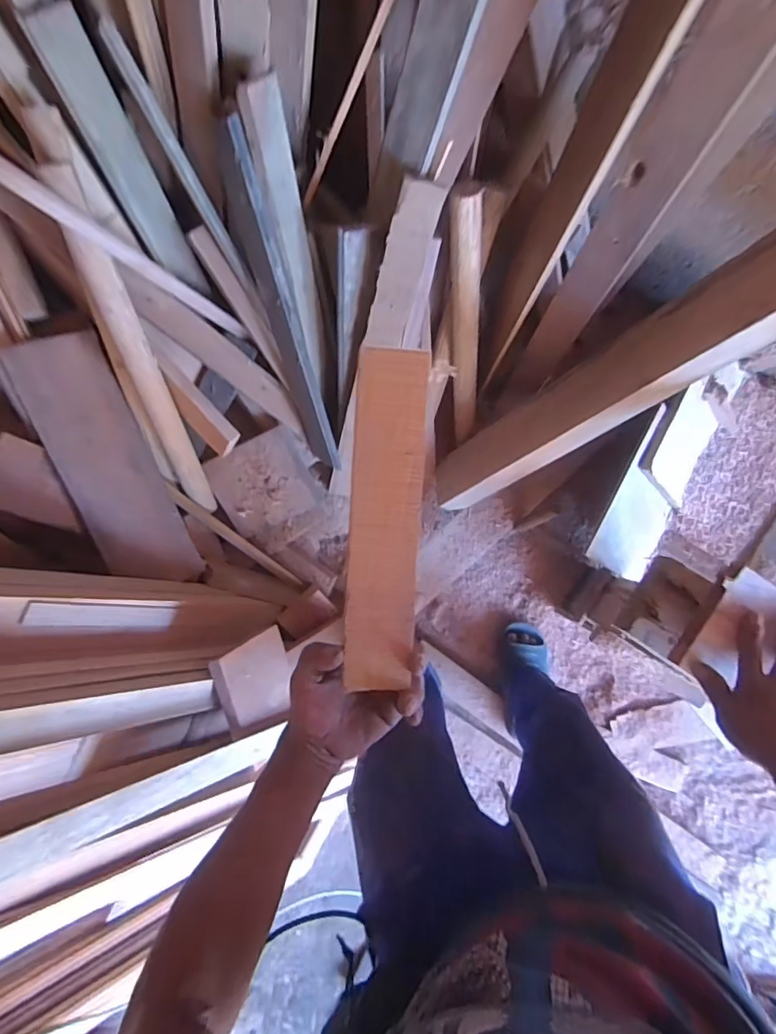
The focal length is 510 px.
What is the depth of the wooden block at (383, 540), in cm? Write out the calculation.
Opposite edges: (396, 348), (374, 690)
Physical size ≈ 29.0 cm
Size in the image = √((396 − 374)² + (690 − 348)²) = 343 px
Depth = focal length × physical size / size in the image = 510 × 29.0 / 343 = 43.1 cm
